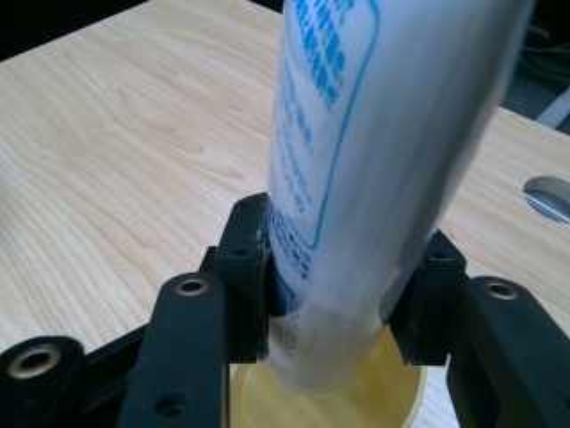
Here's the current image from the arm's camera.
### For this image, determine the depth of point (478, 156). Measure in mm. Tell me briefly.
The estimated depth of point (478, 156) from the camera is 333 mm.

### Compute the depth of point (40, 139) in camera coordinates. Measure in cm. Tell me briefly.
From the lens, point (40, 139) is about 36.3 cm away.

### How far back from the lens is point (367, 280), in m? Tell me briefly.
The depth of point (367, 280) is 0.068 m.

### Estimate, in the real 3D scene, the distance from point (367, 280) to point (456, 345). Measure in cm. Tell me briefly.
The actual distance between point (367, 280) and point (456, 345) is close to 2.6 cm.

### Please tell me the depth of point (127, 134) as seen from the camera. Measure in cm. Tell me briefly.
Relative to the camera, point (127, 134) sits at a depth of 36.3 cm.

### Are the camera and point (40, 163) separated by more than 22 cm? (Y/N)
Y

